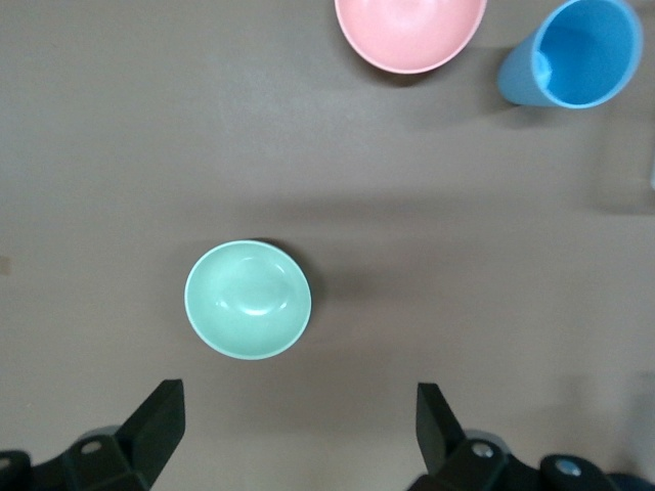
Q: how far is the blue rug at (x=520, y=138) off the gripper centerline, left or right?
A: I can't spot any blue rug.
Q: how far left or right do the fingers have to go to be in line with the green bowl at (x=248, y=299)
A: 8 cm left.
